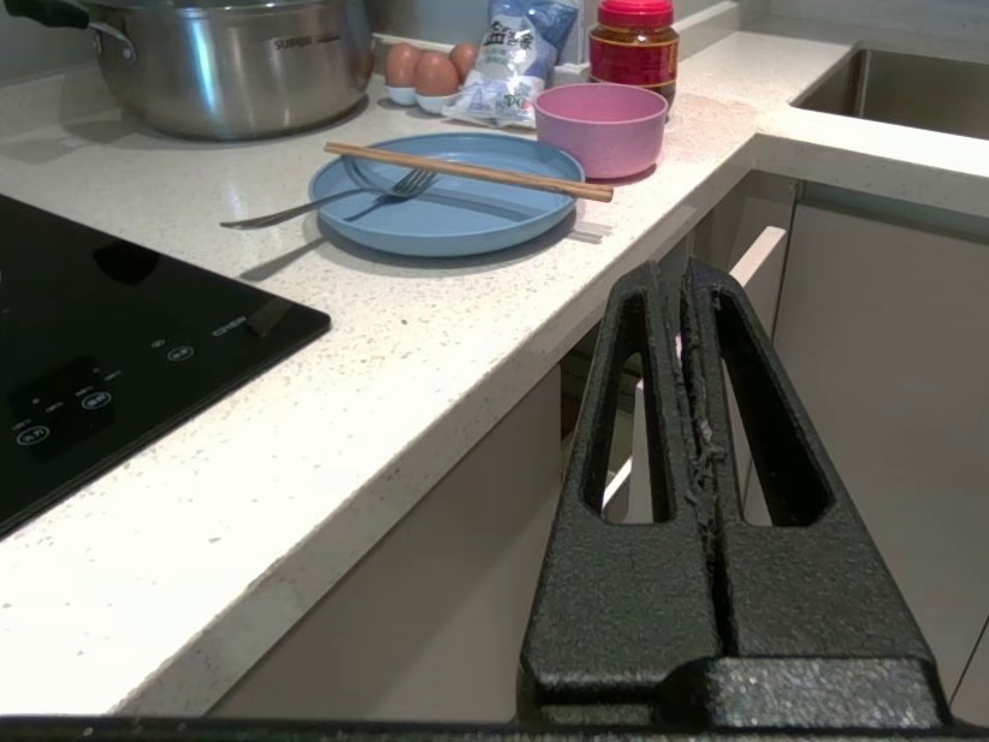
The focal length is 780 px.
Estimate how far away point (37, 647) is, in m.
0.275
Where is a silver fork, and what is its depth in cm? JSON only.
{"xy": [297, 212], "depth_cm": 52.0}
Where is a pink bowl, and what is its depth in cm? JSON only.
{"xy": [600, 125], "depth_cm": 62.3}
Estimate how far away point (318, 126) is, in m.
0.751
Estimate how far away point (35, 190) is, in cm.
59.9
